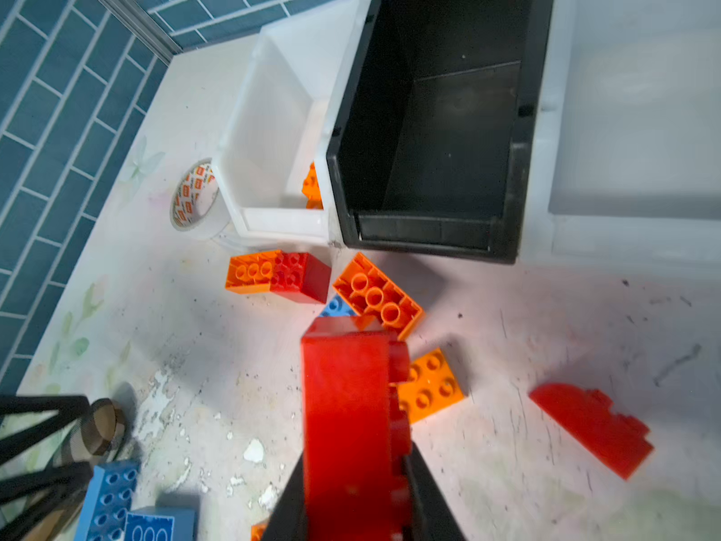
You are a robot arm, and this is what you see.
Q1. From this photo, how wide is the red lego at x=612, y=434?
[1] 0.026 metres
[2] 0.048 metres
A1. [1]

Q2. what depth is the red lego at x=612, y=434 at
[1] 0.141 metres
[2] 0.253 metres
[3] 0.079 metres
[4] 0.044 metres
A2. [1]

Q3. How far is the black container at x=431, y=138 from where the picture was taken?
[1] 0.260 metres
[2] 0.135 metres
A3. [1]

